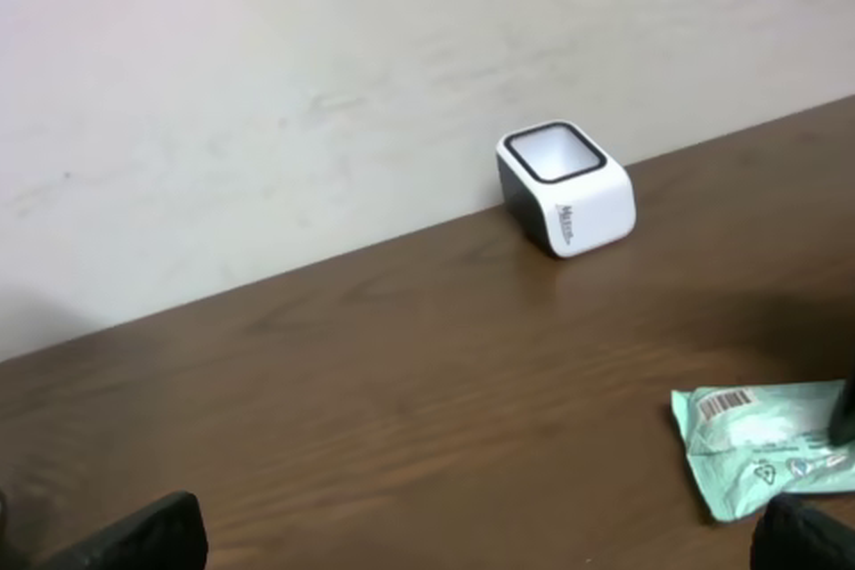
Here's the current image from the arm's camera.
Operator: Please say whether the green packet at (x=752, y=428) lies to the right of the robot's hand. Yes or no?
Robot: yes
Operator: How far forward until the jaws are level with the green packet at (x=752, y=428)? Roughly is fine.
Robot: 17 cm from the fingertips.
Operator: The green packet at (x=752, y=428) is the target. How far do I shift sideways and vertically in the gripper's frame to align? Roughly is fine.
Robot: It's 14 cm right and 11 cm down in the gripper's frame.
